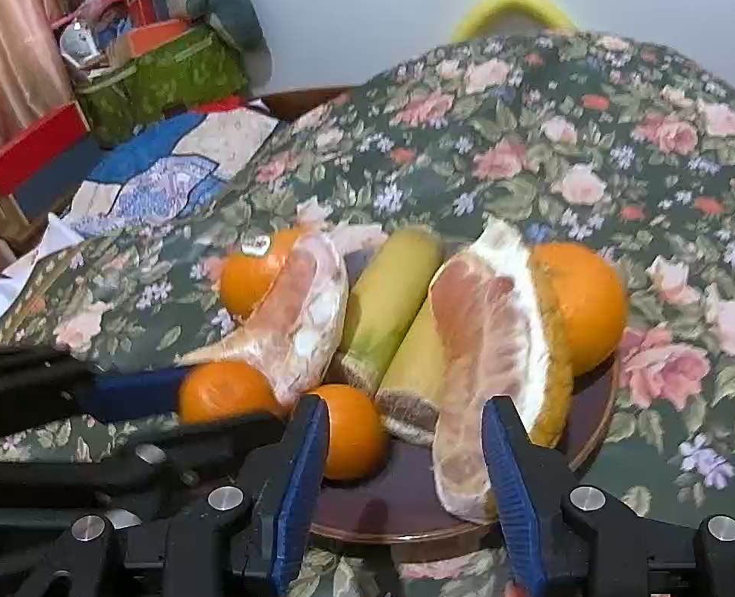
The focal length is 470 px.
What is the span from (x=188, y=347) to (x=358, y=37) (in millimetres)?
1399

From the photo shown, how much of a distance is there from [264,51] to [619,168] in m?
1.54

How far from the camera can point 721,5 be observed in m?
0.79

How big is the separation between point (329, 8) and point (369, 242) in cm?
135.0

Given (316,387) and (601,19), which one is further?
(601,19)

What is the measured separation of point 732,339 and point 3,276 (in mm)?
1049

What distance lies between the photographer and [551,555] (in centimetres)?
6.4

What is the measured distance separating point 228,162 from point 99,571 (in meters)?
0.91

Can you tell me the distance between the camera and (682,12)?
87.0cm

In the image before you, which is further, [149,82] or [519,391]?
[149,82]

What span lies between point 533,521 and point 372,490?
111mm

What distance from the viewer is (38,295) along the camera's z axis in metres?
0.38

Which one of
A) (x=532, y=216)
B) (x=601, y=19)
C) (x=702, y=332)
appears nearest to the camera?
(x=702, y=332)

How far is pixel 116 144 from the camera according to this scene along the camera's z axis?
4.910ft

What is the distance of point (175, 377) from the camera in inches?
6.13

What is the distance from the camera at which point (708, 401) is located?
16.7 centimetres

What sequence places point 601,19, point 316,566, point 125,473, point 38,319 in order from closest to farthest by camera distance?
point 125,473 < point 316,566 < point 38,319 < point 601,19

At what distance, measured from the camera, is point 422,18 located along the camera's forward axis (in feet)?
4.03

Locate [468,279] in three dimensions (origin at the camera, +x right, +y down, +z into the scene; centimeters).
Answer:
(4.0, -0.7, 18.4)

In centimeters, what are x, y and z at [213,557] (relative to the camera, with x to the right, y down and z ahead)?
(-2.5, 4.0, 6.3)

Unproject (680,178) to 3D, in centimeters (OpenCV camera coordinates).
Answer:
(24.5, -9.5, 30.2)

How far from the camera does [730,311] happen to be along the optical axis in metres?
0.21

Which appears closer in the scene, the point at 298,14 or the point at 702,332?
the point at 702,332
